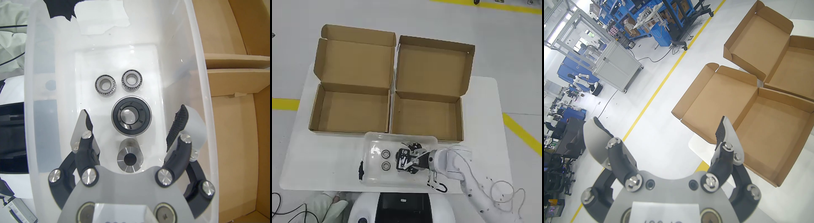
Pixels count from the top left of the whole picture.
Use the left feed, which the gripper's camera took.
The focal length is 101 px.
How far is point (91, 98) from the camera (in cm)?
19.5
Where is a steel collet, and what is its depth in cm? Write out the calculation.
Pixel: (130, 157)
Edge pixels: (117, 155), (142, 155)
Size in pixels = 142 - 117 = 25 px
True size: about 3.6 cm
Depth = focal length * true size / size in pixels = 101 * 3.6 / 25 = 14.5 cm
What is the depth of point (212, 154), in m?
0.100
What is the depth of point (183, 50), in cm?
12.8
